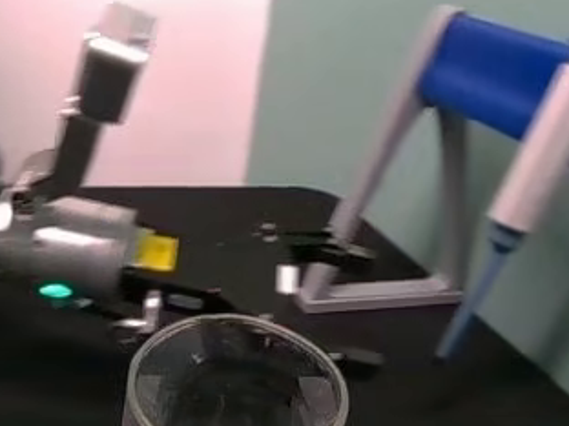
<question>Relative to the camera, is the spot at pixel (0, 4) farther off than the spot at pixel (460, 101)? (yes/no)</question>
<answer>yes</answer>
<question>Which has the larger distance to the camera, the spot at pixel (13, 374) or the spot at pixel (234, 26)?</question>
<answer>The spot at pixel (234, 26).</answer>
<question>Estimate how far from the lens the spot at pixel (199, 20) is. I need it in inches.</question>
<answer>Its depth is about 42.0 in.</answer>
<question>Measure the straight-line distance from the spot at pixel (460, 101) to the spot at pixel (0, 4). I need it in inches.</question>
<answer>roughly 27.4 in</answer>
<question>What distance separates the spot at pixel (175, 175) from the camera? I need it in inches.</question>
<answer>About 46.1 in from the camera.</answer>
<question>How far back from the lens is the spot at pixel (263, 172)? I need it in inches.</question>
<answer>44.9 in, roughly.</answer>
